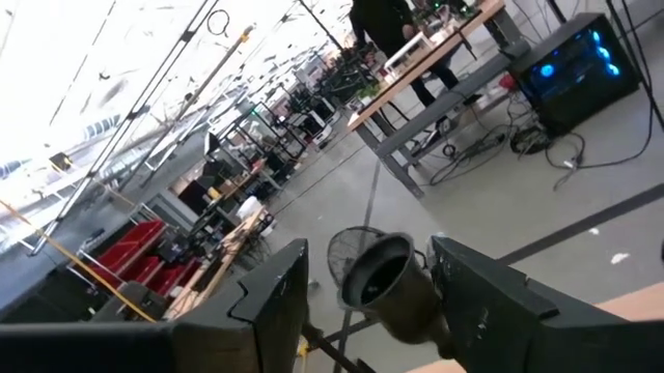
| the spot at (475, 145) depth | 258 cm |
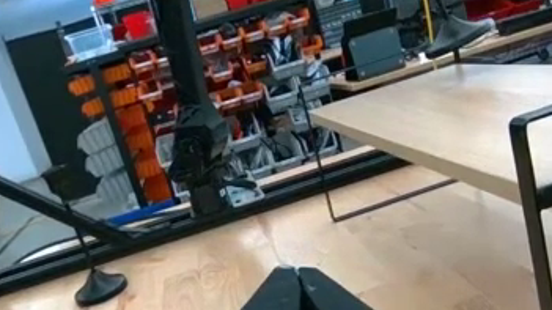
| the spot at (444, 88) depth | 53 cm |
